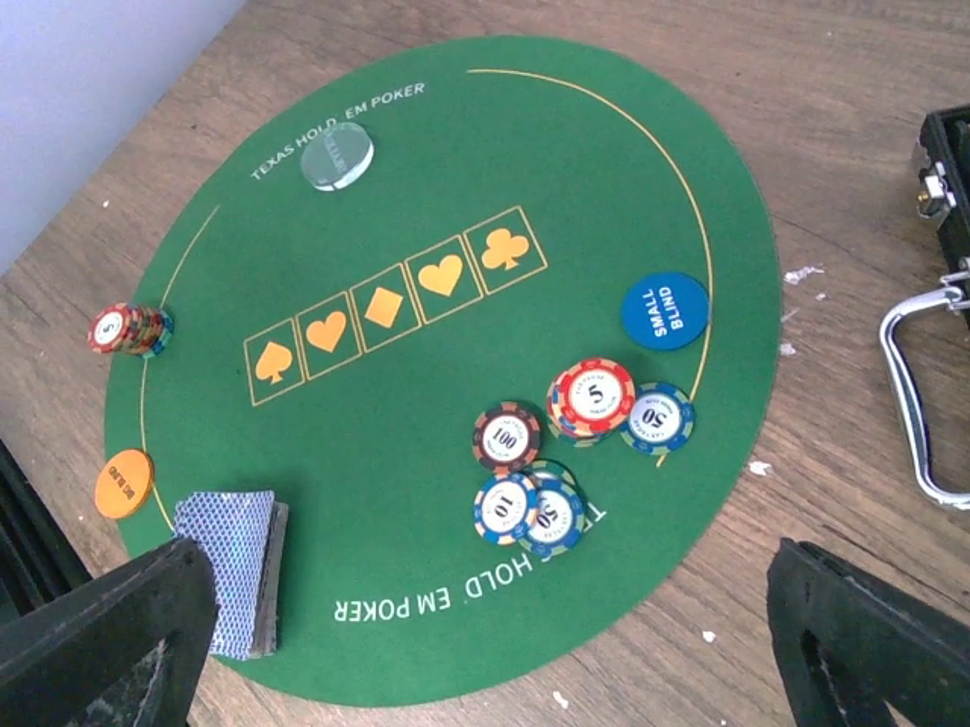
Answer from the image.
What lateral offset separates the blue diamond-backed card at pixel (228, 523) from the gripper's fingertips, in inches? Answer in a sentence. Lining my fingers up with the blue diamond-backed card at pixel (228, 523) takes a sideways move of 6.1 in to the left.
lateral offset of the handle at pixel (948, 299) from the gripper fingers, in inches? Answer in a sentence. Measured left/right from the fingertips, the handle at pixel (948, 299) sits 8.5 in to the right.
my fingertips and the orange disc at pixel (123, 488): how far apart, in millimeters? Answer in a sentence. The orange disc at pixel (123, 488) is located 418 mm from the end effector's fingertips.
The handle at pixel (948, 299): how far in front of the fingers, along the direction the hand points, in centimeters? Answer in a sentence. The remaining forward travel before the fingers are even with the handle at pixel (948, 299) is 19.5 cm.
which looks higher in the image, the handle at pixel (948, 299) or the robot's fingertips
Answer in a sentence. In the image, the handle at pixel (948, 299) appears higher than the robot's fingertips.
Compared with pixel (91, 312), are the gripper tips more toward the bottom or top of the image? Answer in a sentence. The gripper tips are nearer the bottom of the image than pixel (91, 312).
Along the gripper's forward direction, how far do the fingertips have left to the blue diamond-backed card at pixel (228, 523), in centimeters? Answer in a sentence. Looking down the gripper's axis, the fingertips are behind the blue diamond-backed card at pixel (228, 523) by 20.2 cm.
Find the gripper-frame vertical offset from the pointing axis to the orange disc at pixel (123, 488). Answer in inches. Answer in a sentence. The up/down offset of the orange disc at pixel (123, 488) from the tool axis, in the gripper frame, is 7.4 in down.
